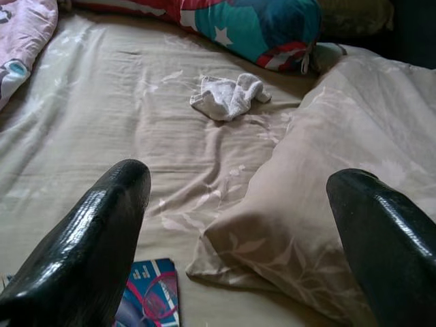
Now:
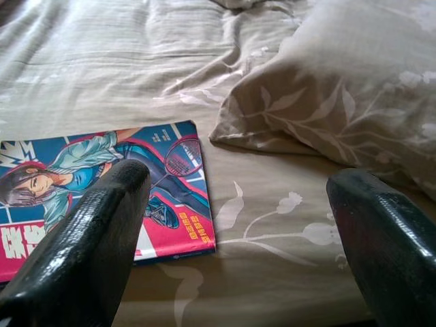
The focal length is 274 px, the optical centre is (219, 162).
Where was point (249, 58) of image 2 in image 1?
[227, 177]
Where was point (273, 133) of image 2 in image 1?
[244, 269]
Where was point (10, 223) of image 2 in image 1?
out of view
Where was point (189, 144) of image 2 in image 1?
[167, 281]
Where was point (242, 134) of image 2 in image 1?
[215, 271]
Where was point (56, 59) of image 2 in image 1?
[48, 170]
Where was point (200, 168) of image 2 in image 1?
[175, 310]
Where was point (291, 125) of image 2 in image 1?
[257, 267]
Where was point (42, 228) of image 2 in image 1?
out of view
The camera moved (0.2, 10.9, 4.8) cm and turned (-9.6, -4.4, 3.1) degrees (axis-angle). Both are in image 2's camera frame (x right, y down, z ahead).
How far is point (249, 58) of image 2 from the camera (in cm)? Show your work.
Same point in image 1: (227, 177)
Lens distortion: small
Corrected for the turn = (227, 177) rotated by (9.6, 4.4, -3.1) degrees = (248, 130)
Shift in y = 130 − 58 = 72 px
Pixels from centre = 130 − 162 = -32 px
Depth = (focal length × move down − pixels from centre × move ahead) / shift = (274 × 10.9 − (-32) × 4.8) / 72 = (2986.6 − (-153.6)) / 72 = 3140.2 / 72 = 43.6 cm
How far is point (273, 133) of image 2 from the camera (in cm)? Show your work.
Same point in image 1: (244, 269)
Lens distortion: small
Corrected for the turn = (244, 269) rotated by (9.6, 4.4, -3.1) degrees = (268, 218)
Shift in y = 218 − 133 = 85 px
Pixels from centre = 218 − 162 = 56 px
Depth = (focal length × move down − pixels from centre × move ahead) / shift = (274 × 10.9 − 56 × 4.8) / 85 = (2986.6 − 268.8) / 85 = 2717.8 / 85 = 32.0 cm
